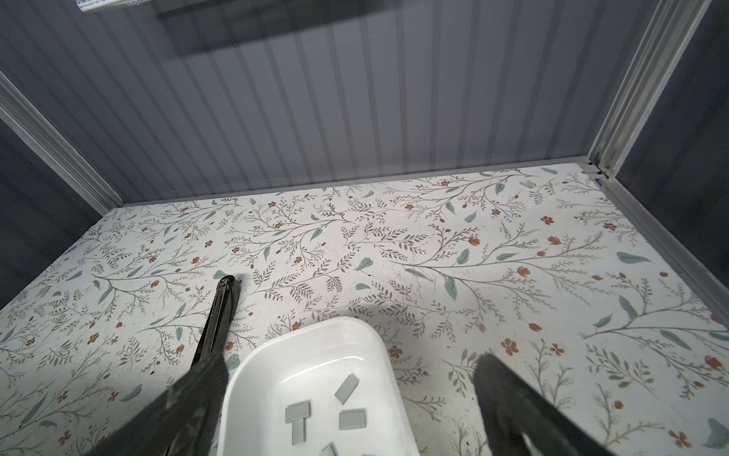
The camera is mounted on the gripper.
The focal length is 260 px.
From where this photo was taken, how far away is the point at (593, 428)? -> 23.2 cm
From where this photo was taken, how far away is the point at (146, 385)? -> 34.0 cm
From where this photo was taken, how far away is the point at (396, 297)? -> 35.9 cm
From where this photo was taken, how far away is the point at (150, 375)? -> 34.9 cm
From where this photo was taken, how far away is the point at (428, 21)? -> 40.1 cm
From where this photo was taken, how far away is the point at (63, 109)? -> 57.6 cm
